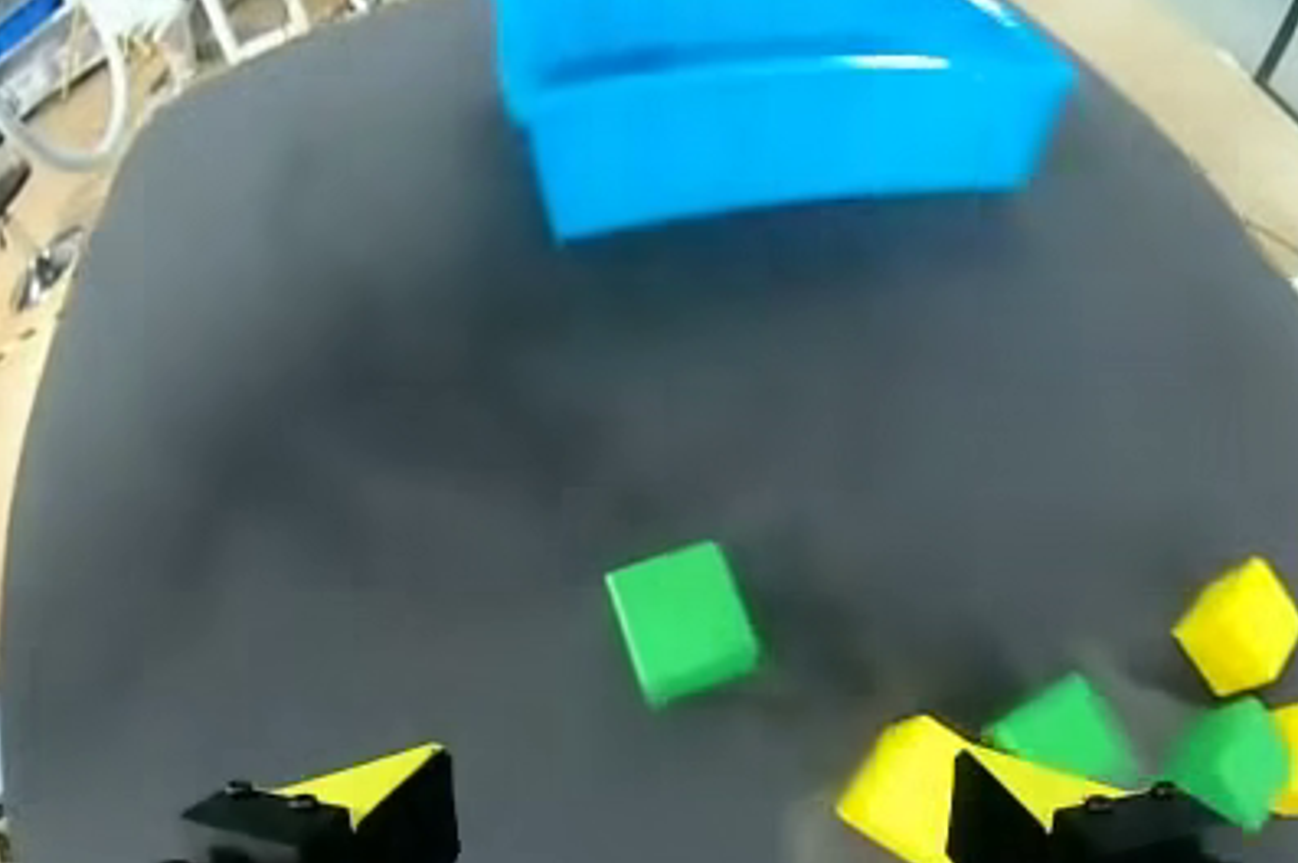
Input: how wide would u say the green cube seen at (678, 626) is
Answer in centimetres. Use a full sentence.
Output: Side to side, the width of the green cube seen at (678, 626) is about 3.0 cm.
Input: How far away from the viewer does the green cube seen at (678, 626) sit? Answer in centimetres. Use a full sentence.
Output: From where the picture was taken, the green cube seen at (678, 626) is about 16.5 cm away.
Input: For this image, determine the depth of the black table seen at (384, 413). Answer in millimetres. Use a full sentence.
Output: Along the camera's viewing axis, the black table seen at (384, 413) is 218 mm out.
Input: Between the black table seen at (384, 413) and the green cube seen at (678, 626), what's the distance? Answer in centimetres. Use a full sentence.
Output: Taking depth into account, the black table seen at (384, 413) and the green cube seen at (678, 626) are 13.6 cm apart.
